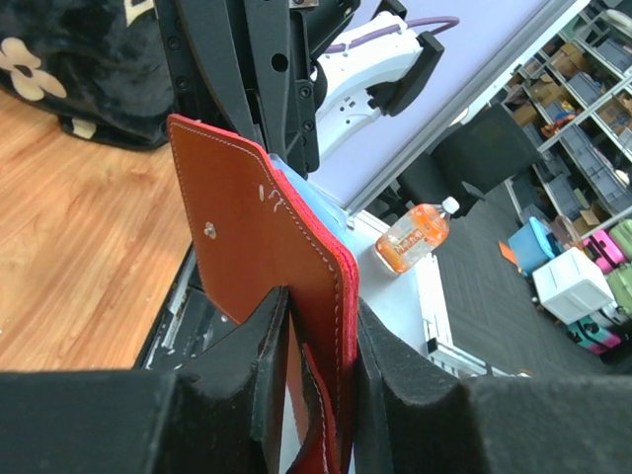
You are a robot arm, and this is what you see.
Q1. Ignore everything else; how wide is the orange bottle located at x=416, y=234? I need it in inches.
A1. 4 inches

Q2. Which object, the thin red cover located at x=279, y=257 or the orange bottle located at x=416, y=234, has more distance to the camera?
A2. the orange bottle

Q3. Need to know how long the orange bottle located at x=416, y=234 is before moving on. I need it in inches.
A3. 8 inches

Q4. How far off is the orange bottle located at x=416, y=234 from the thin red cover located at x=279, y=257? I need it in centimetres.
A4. 77 centimetres

